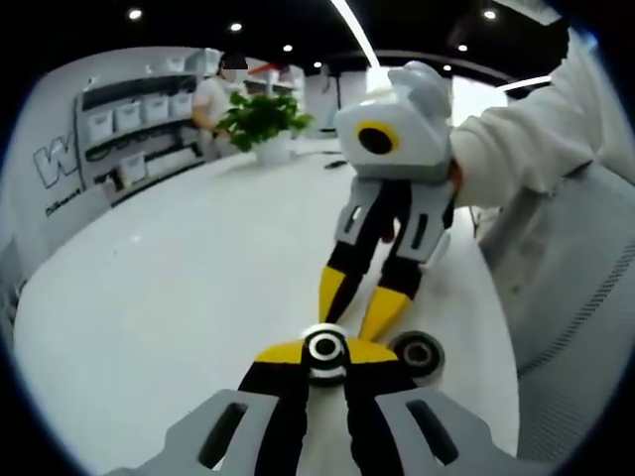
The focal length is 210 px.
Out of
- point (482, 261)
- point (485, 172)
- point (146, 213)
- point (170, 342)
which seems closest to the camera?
point (170, 342)

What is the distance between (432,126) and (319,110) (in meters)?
5.228

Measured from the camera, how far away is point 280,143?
0.714m

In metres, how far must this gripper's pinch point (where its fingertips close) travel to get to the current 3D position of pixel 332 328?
0.017

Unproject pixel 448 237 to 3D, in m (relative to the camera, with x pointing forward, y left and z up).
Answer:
(0.122, -0.084, 0.004)

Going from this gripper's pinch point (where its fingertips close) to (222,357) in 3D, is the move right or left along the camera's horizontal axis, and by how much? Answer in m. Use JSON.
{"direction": "left", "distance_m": 0.078}

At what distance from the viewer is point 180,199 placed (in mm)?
478

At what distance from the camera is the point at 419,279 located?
12.4 cm

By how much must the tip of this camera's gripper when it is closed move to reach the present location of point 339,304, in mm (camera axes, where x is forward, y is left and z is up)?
(34, -9, 14)

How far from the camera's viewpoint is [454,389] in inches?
3.80

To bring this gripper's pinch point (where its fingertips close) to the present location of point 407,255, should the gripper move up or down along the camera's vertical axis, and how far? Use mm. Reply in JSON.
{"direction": "up", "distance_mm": 51}

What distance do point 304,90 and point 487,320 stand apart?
548.7 centimetres

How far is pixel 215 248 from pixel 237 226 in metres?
0.063

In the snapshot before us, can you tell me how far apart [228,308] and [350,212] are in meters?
0.136

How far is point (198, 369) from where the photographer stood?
0.116 metres

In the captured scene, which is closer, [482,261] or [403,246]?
[403,246]

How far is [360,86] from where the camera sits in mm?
4003

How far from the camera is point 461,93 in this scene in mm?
3203

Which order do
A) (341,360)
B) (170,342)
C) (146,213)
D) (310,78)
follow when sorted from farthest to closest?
(310,78), (146,213), (170,342), (341,360)

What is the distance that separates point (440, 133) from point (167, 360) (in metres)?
0.261

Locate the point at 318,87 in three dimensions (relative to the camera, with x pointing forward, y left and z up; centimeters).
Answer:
(406.3, 8.5, 374.7)

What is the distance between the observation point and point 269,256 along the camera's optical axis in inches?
9.41

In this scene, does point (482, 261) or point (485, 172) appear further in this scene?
point (482, 261)

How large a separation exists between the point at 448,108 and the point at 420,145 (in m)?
0.039

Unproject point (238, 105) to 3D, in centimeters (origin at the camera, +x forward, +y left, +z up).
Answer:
(63.4, 32.1, 52.8)

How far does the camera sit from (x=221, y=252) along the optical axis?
249mm

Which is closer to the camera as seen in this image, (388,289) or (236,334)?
(388,289)
